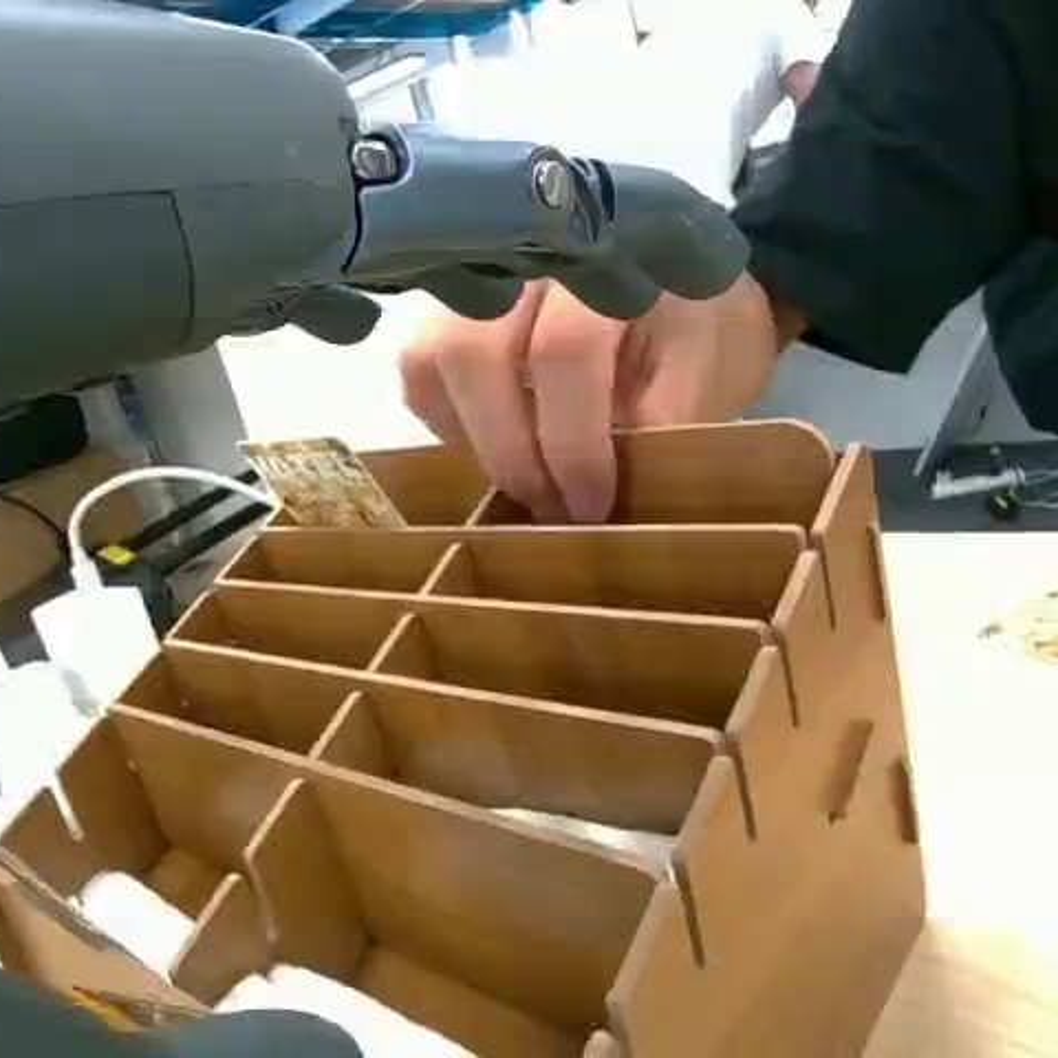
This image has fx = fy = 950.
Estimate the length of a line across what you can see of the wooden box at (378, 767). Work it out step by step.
Real size: about 23.8 cm
Edges: (66, 790), (903, 731)
Apparent size = sqrt((903 - 66)^2 + (790 - 731)^2) = 839 px
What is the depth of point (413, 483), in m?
0.30
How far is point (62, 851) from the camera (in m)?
0.28
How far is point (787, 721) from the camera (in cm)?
18.8
